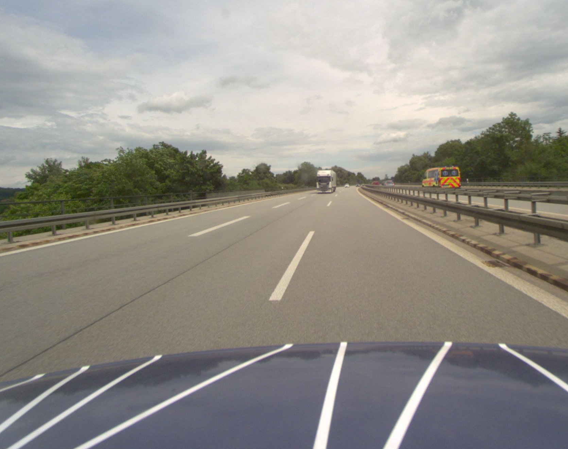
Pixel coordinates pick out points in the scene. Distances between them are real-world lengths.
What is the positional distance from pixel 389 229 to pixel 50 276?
8.65 metres

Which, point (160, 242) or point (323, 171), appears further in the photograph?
point (323, 171)

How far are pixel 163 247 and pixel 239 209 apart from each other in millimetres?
12893

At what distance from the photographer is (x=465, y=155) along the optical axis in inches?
2317

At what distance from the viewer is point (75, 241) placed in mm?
11528

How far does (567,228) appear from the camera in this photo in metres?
5.85

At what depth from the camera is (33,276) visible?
24.0ft

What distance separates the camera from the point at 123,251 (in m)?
9.35

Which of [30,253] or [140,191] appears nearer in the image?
[30,253]

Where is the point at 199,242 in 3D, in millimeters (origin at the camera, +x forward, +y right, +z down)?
(10125, -2393, 491)

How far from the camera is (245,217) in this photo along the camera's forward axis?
16.8m

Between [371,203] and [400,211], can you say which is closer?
[400,211]

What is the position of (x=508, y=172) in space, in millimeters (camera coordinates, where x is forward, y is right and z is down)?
(53602, 44725, -10085)

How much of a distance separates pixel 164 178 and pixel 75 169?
2416 centimetres

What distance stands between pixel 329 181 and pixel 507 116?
48.4 metres

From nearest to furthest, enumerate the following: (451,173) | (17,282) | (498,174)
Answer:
(17,282), (451,173), (498,174)

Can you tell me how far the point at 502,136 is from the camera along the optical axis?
5423 cm

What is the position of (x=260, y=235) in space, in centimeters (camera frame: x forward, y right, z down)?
(1074, -66, 35)

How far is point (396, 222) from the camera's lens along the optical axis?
11.9 metres

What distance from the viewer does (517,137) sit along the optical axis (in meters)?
60.8

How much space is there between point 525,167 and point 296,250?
48.2 m

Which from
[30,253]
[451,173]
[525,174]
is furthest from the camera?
[525,174]

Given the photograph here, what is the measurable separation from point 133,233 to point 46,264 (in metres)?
4.42
